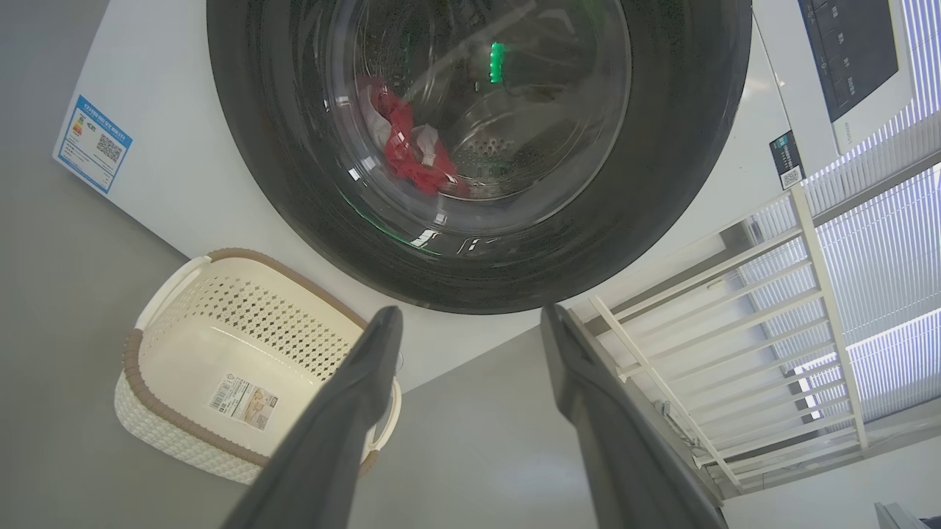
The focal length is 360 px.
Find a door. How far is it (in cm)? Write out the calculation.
Location: (279, 184)
Opposite edges: (242, 157), (718, 157)
Span in the image = 718 - 242 = 476 px
Real span ≈ 48.2 cm
Depth = focal length × real span / span in the image = 360 × 48.2 / 476 = 36.5 cm
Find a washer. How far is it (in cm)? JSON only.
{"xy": [184, 184], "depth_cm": 43.7}
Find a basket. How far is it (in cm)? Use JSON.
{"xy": [242, 308], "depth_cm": 51.6}
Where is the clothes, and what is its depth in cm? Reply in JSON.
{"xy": [408, 150], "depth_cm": 47.8}
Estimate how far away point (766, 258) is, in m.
1.515
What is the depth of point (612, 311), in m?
1.773
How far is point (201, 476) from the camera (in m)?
0.417
